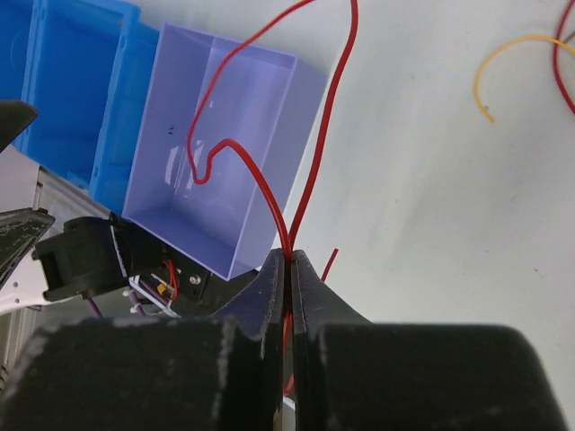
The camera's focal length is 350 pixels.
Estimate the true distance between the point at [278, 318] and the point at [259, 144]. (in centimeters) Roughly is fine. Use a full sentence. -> The real-world distance between the point at [278, 318] and the point at [259, 144] is approximately 34 centimeters.
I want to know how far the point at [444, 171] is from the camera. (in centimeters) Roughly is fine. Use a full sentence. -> From the lens, the point at [444, 171] is about 32 centimeters away.
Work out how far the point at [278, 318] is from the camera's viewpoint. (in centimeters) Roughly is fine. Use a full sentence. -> Measured from the camera, the point at [278, 318] is 8 centimeters away.
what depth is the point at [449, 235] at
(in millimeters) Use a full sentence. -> The camera sees the point at [449, 235] at a depth of 325 millimeters.
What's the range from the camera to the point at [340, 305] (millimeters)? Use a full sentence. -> In this image, the depth of the point at [340, 305] is roughly 86 millimeters.
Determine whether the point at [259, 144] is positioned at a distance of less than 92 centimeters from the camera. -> yep
